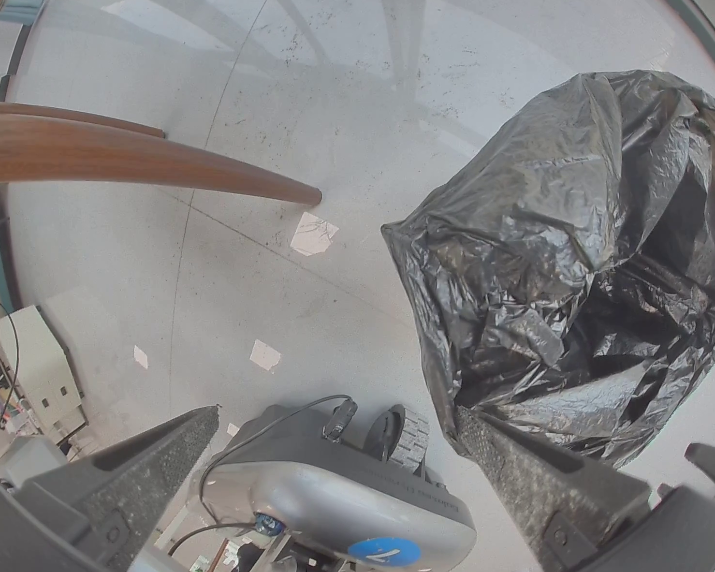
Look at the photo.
[request] For this image, determine the depth of the surface at (206, 181).
[reply] 150 millimeters
[request] For this image, determine the depth of the surface at (138, 395).
[reply] 732 millimeters
[request] For this image, determine the depth of the surface at (192, 347).
[reply] 544 millimeters
[request] For this image, determine the depth of the surface at (103, 352).
[reply] 718 millimeters
[request] For this image, determine the depth of the surface at (461, 78).
[reply] 278 millimeters
